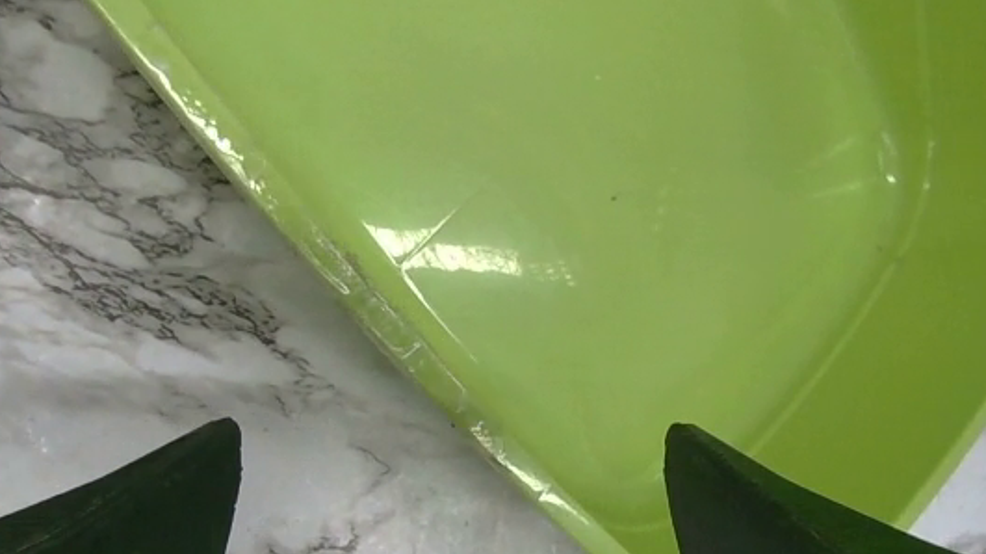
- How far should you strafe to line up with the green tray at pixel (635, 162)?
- right by 6.7 cm
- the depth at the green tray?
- 28.9 cm
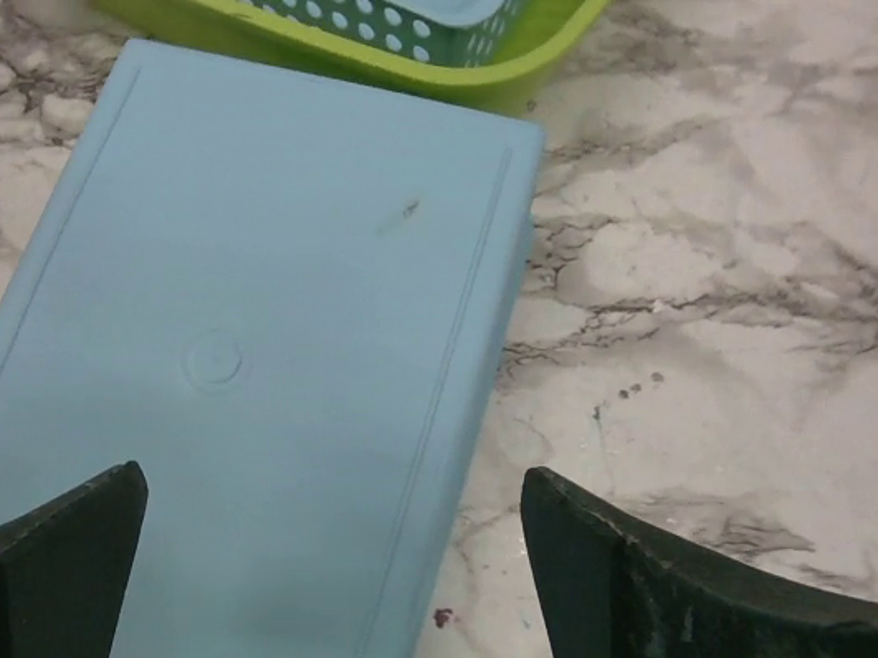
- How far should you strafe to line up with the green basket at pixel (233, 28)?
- left by 5.1 cm
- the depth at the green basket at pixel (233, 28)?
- 31.3 cm
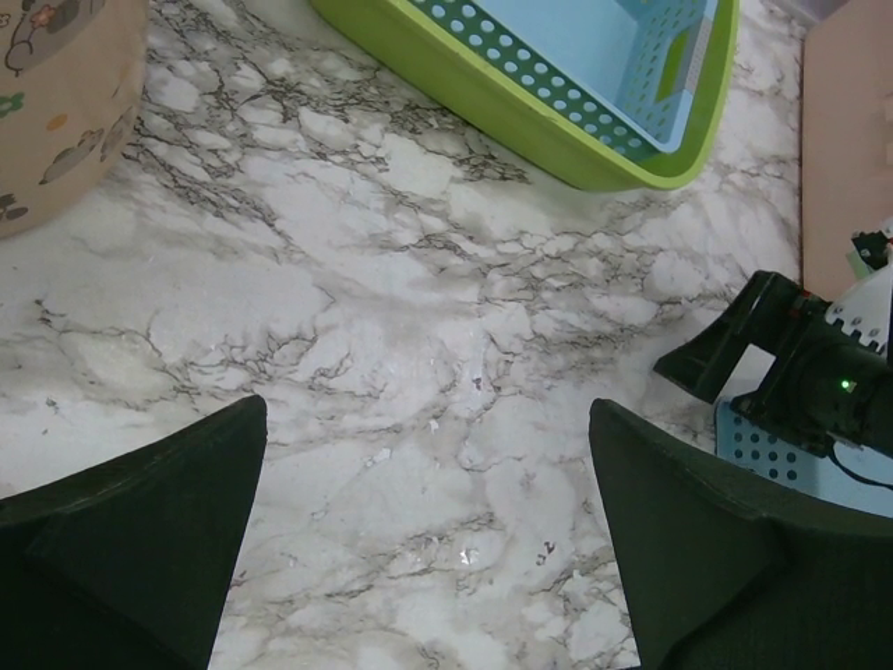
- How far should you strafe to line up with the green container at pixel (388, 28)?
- left by 3.2 cm
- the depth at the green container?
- 34.1 cm
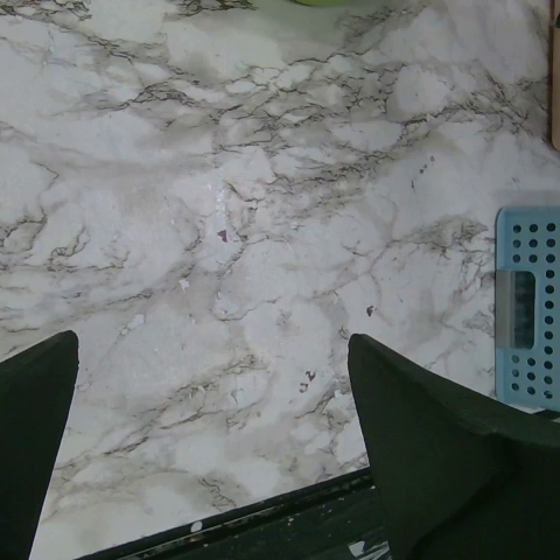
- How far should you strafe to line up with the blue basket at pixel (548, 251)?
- right by 30.7 cm
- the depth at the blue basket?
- 42.9 cm
